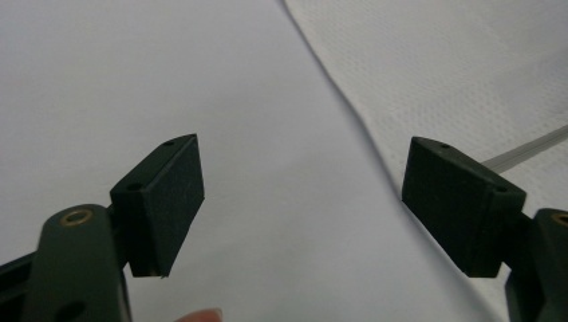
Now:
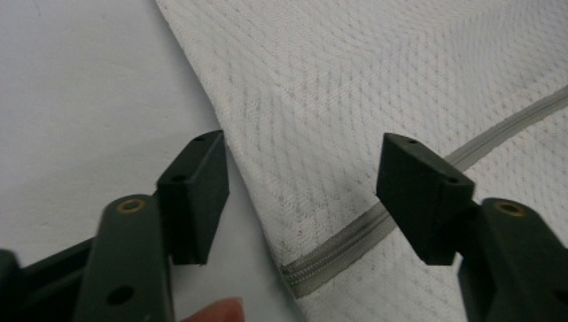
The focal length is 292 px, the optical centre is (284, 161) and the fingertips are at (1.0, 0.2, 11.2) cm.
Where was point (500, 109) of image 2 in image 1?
[542, 127]
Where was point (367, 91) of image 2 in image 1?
[437, 119]
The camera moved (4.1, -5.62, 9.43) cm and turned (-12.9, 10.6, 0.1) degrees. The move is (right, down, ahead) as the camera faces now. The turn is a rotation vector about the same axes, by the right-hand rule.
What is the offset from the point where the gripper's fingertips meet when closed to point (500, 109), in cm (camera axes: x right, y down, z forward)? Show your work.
Match in image 1: (542, 127)
Lens distortion: small
Without the rotation = (542, 127) rotated by (12.9, -10.6, -0.1) degrees = (468, 66)
Disparity in y = 66 - 109 = -43 px
Pixels from centre = 66 - 161 = -95 px
Depth = (focal length * move down - pixels from centre * move ahead) / disparity = (292 * (-5.62) - (-95) * 9.43) / (-43) = (-1641.04 - (-895.85)) / (-43) = -745.19 / (-43) = 17.3 cm
Right of the camera ≈ 13.0 cm
Down from the camera ≈ -3.1 cm
From the fingertips = (right, down, depth) - fingertips = (13.0, -3.1, 17.3) - (1.0, 0.2, 11.2) = (12.0, -3.3, 6.1) cm
Between the fingers? no
